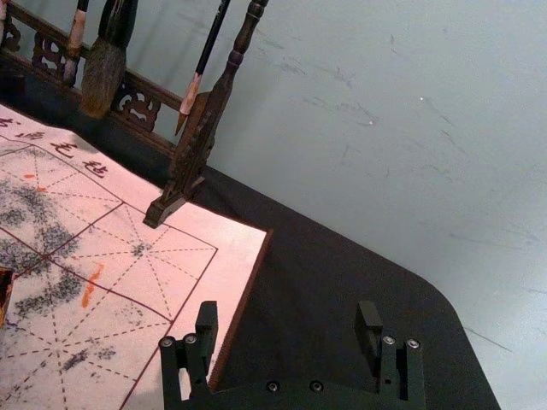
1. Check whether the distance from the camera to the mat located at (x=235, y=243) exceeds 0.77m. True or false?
False
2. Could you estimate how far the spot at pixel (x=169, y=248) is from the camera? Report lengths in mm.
Approximately 297mm.
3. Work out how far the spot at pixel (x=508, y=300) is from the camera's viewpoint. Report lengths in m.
Looks like 0.481m.
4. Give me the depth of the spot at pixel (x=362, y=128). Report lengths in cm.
Approximately 41.7cm.
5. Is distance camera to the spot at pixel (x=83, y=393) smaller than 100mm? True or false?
False
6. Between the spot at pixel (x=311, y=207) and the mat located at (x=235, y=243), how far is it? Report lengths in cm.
Looks like 16.2cm.
